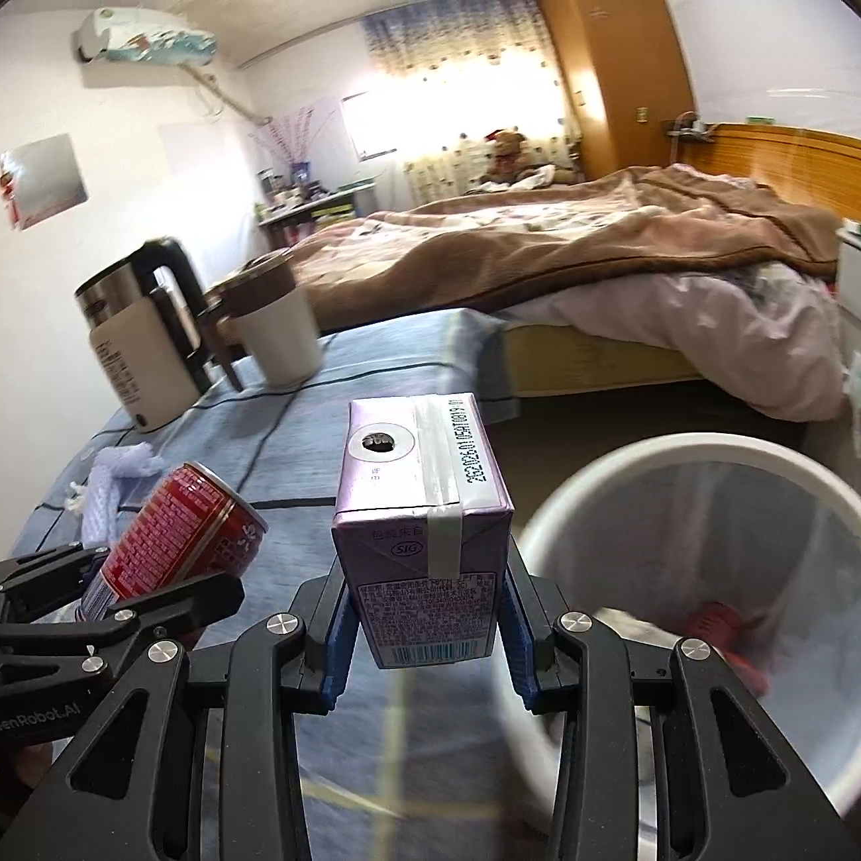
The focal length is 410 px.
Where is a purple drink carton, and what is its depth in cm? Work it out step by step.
Pixel: (421, 524)
Edges: (333, 536), (510, 525)
Size in pixels = sqrt((510 - 333)^2 + (536 - 525)^2) = 177 px
Physical size: about 3.5 cm
Depth = focal length * physical size / size in pixels = 410 * 3.5 / 177 = 8.1 cm
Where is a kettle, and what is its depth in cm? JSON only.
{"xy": [153, 365], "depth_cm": 41.1}
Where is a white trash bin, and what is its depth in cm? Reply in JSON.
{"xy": [664, 527], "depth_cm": 23.5}
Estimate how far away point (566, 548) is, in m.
0.202
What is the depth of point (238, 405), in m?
0.405
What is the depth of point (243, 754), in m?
0.043
